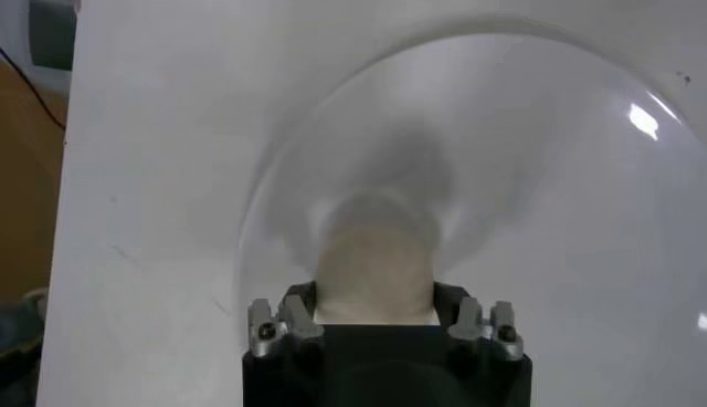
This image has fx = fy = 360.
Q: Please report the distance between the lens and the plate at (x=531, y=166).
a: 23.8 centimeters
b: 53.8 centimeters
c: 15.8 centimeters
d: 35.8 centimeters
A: a
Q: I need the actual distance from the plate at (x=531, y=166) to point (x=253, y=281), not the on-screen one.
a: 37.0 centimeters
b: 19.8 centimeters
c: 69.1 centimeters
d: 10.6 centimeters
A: b
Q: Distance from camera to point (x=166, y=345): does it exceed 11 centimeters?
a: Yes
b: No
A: a
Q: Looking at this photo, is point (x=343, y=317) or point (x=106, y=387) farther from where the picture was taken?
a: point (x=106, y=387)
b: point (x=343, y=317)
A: a
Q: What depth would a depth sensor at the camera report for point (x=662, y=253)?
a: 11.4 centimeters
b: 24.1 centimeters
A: b
